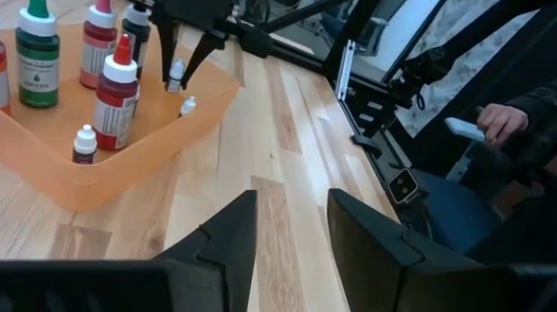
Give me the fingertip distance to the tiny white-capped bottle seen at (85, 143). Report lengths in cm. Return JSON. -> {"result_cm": 23.6}
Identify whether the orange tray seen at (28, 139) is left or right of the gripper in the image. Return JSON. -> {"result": "left"}
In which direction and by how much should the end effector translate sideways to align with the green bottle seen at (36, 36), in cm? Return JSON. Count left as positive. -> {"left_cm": 22.5}
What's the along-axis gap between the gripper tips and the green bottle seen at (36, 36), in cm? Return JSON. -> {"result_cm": 20.4}
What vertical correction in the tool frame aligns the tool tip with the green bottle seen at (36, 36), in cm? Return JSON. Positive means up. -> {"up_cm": 6.0}
